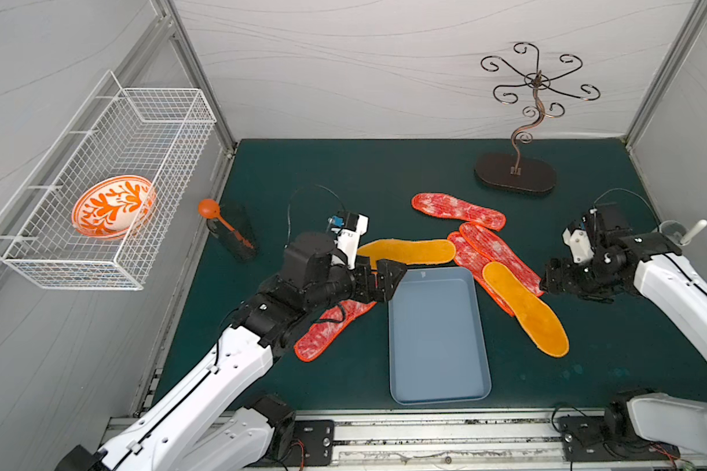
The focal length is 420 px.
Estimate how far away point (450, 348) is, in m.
0.859
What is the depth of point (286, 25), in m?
1.006
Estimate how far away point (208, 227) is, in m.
0.889
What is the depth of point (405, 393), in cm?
80.9
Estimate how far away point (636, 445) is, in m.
0.695
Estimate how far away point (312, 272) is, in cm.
59.5
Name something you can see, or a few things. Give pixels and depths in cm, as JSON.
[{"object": "white wire basket", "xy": [97, 214], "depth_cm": 65.8}, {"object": "red insole under", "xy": [464, 257], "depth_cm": 99.5}, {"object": "bronze scroll jewelry stand", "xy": [506, 170], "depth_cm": 115.4}, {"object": "orange patterned bowl", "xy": [112, 207], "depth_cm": 67.5}, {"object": "red insole top", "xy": [432, 204], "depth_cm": 109.2}]
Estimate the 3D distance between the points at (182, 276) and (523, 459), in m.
0.842
